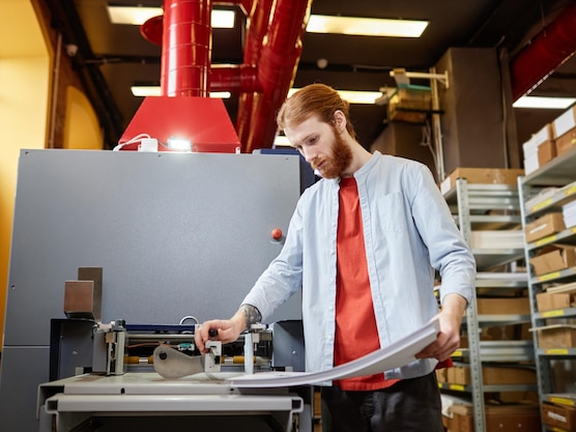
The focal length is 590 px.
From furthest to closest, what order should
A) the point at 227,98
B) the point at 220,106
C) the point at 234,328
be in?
1. the point at 227,98
2. the point at 220,106
3. the point at 234,328

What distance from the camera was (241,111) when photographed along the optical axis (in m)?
5.54

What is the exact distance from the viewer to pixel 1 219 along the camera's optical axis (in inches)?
184

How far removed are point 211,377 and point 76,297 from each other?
0.37 meters

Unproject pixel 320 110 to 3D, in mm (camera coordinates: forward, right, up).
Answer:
(1440, 79, 256)

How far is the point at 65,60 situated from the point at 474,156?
4031mm

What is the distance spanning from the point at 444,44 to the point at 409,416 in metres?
5.17

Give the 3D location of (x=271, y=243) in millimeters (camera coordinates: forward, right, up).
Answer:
(1820, -49, -86)

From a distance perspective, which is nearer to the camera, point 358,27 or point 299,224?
point 299,224

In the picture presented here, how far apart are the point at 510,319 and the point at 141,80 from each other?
185 inches

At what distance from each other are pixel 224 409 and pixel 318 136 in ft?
2.29

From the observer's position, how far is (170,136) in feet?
7.12

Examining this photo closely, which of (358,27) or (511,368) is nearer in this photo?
(511,368)

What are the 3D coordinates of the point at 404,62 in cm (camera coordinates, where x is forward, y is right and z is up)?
(616, 120, 159)

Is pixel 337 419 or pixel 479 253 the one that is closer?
pixel 337 419

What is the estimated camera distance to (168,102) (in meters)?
2.28

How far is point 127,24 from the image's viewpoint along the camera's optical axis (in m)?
5.49

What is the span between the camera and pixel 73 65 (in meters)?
6.08

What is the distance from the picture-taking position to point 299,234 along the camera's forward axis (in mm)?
1535

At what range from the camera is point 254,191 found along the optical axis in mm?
1847

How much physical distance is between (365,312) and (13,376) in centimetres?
99

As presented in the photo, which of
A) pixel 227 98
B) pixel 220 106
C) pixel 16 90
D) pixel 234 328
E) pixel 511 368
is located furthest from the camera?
pixel 227 98

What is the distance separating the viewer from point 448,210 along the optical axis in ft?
4.31
